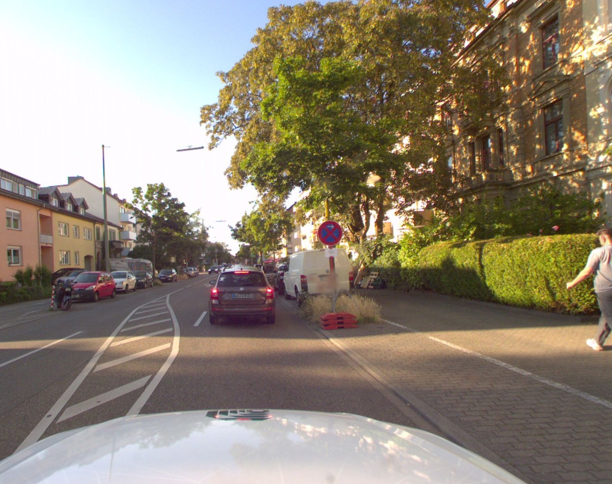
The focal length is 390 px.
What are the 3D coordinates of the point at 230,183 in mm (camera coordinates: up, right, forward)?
(2919, -3917, 19353)

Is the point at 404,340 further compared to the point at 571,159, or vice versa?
the point at 571,159

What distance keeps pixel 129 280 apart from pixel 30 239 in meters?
14.4

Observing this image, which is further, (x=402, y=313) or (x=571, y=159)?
(x=571, y=159)

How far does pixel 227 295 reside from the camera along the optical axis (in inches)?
357

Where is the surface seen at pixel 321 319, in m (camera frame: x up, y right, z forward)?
(-1.87, 0.30, 9.57)

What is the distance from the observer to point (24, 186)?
31.8m

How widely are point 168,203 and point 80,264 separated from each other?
17.4m

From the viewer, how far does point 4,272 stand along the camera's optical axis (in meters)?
26.4

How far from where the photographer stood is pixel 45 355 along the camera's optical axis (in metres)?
6.27

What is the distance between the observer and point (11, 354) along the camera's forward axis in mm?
6325

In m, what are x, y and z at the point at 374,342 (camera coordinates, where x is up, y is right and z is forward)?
(-1.87, 1.21, 7.53)

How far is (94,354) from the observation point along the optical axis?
6064 millimetres

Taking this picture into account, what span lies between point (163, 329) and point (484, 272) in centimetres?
847

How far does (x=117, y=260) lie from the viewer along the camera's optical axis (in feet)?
156

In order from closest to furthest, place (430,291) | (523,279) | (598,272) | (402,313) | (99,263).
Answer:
(598,272), (523,279), (402,313), (430,291), (99,263)

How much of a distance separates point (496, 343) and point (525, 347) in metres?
0.38

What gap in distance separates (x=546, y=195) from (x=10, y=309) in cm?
2247

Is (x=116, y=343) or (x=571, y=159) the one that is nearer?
(x=116, y=343)

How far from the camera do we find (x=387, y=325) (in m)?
9.35

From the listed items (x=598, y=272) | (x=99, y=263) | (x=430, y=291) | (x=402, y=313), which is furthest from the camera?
(x=99, y=263)

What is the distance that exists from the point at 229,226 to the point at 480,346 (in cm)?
5587

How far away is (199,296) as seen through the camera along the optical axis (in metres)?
18.7
